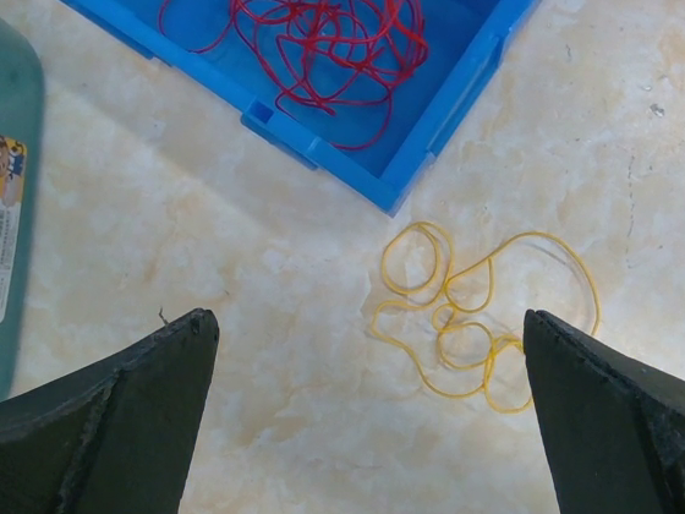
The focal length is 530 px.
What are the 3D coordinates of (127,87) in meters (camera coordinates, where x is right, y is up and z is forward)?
(-0.155, 0.123, 0.388)

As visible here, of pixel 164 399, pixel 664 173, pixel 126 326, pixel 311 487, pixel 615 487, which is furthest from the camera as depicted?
pixel 126 326

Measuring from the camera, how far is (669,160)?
308mm

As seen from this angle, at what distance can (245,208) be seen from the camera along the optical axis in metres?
0.366

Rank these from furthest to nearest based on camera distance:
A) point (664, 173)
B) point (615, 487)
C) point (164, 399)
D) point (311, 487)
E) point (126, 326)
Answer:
point (126, 326)
point (311, 487)
point (664, 173)
point (164, 399)
point (615, 487)

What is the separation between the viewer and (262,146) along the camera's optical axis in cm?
36.5

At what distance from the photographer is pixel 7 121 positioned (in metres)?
0.359

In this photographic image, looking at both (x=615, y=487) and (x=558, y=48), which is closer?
(x=615, y=487)

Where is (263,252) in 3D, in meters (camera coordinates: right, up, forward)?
(-0.053, 0.003, 0.362)

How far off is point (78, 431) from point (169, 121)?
1.092 feet

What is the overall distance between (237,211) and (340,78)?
113mm

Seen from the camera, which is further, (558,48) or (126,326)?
(126,326)

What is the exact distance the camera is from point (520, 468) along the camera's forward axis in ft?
1.059

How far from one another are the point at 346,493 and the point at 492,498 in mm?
94

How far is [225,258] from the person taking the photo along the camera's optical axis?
368 mm

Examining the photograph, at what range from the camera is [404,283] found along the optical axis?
341 mm

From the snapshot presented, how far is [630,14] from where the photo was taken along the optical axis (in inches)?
12.36

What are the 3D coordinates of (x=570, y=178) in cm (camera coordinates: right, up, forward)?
(14.1, 4.9, 32.0)

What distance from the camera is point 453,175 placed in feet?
1.102

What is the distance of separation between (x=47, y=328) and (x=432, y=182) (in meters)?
0.299

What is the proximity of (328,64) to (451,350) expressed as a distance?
20.4cm

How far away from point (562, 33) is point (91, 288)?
1.197ft
